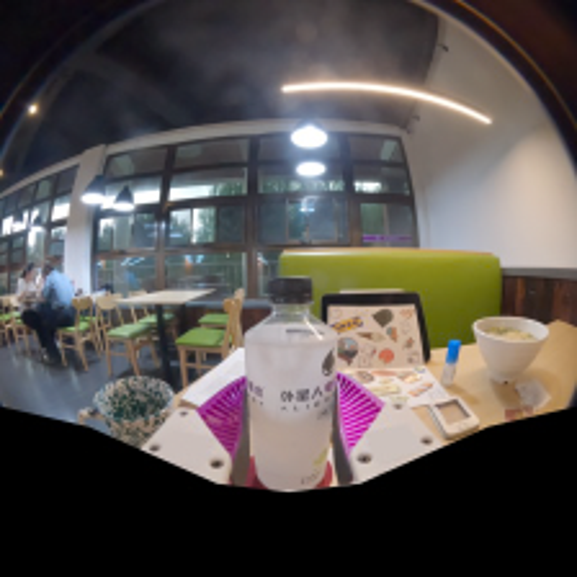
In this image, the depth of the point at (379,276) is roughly 1.25m.
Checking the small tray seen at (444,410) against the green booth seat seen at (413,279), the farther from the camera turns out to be the green booth seat.
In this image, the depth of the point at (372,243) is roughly 2.98m.
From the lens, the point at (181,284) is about 2.99m away.
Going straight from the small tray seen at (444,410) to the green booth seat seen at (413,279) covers 1.05m.
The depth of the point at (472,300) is 1.07m.
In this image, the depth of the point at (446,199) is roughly 1.47m.
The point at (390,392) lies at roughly 0.41m from the camera.
